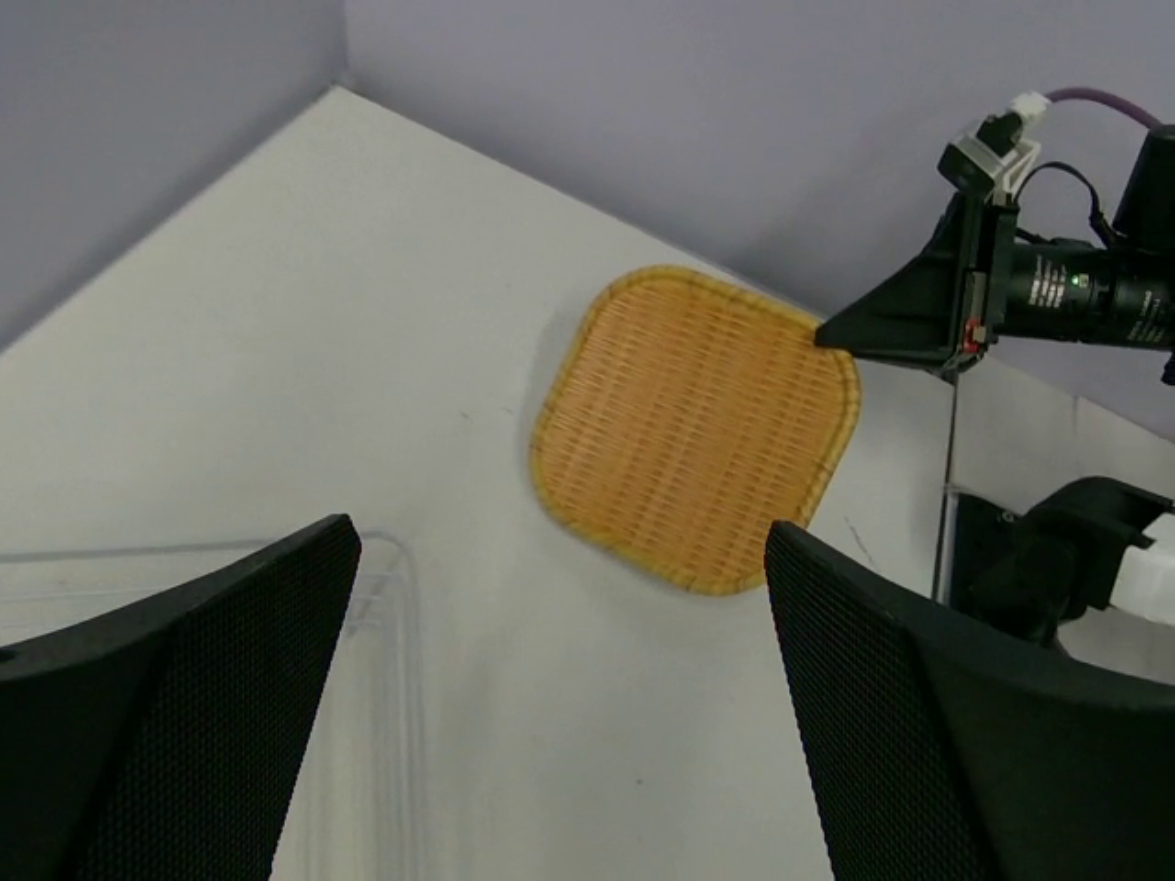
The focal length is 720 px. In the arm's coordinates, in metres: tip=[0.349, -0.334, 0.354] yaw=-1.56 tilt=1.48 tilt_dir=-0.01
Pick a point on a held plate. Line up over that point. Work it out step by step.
Held plate: at (700, 426)
Going straight down, the gripper lands at: (448, 788)
Error right in the picture ≈ 0.139 m
Error up in the picture ≈ 0.218 m
Picture right, in the arm's axes = (cos(yaw), sin(yaw)) = (cos(-1.56), sin(-1.56)) = (0.011, -1.000)
Picture up, in the arm's axes = (-sin(yaw), cos(yaw)) = (1.000, 0.011)
Move = error right * picture right + error up * picture up = 0.139 * (0.011, -1.000) + 0.218 * (1.000, 0.011) = (0.220, -0.137) m
Goal = tip + move = (0.349, -0.334) + (0.220, -0.137) = (0.569, -0.471) m
Distance to move = sqrt(0.220^2 + (-0.137)^2) = 0.259 m
Already lined up (within 0.02 m)? 0.259 >= 0.02, so no
